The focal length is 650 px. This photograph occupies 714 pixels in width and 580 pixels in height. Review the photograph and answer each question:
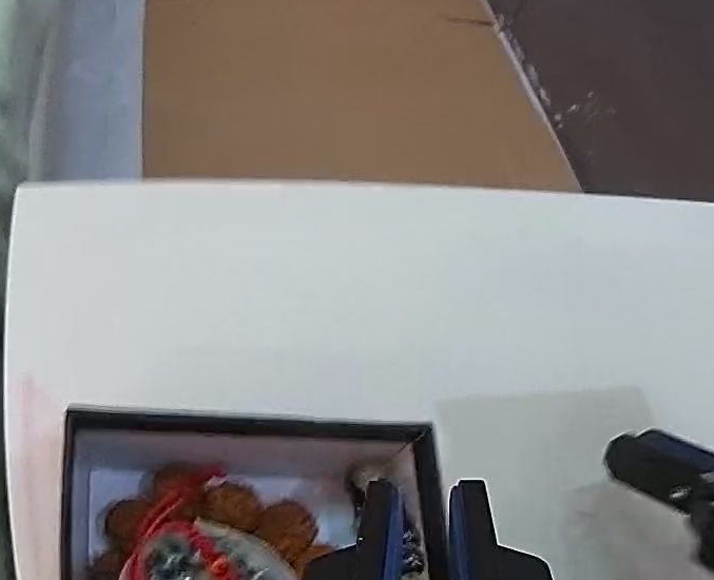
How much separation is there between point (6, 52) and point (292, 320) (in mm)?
242

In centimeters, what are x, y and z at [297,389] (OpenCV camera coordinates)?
(-2.3, 3.8, 24.8)

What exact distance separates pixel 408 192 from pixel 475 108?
2.754 ft

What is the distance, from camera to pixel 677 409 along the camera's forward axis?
0.30 meters

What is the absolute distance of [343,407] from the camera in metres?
0.25

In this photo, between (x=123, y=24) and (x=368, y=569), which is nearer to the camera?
(x=368, y=569)

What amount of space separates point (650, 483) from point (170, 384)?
18.2 cm

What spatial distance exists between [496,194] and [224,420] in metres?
0.21

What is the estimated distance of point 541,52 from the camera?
3.751ft

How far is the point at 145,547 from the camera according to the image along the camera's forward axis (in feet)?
0.57

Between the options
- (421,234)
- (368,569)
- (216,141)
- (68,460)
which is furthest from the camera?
(216,141)

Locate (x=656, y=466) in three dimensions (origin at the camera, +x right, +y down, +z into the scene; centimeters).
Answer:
(10.9, 6.4, 21.3)

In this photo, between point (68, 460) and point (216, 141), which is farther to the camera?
point (216, 141)

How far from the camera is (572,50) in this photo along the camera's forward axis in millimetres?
1061

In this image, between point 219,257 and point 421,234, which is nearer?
point 219,257

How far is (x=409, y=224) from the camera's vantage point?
0.31 metres

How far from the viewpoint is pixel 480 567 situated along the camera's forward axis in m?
0.09

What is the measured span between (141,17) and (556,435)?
991mm

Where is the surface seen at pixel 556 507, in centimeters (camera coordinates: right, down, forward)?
(8.3, 9.1, 25.3)

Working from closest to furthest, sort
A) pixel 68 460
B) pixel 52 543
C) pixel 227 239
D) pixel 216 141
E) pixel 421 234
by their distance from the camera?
pixel 68 460 < pixel 52 543 < pixel 227 239 < pixel 421 234 < pixel 216 141

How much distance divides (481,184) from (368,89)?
24.5cm

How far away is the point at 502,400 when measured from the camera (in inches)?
10.75

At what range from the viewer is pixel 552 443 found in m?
0.27
